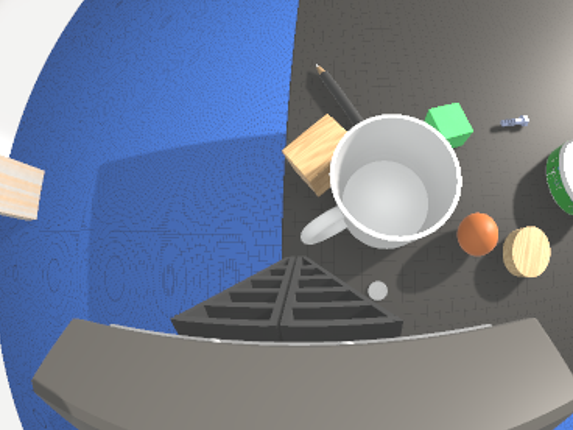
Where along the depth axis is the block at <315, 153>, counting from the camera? 22.2 cm
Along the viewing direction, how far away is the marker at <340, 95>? 27.1 cm
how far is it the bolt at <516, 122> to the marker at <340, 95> 20.5 cm
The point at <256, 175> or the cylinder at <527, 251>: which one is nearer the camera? the cylinder at <527, 251>
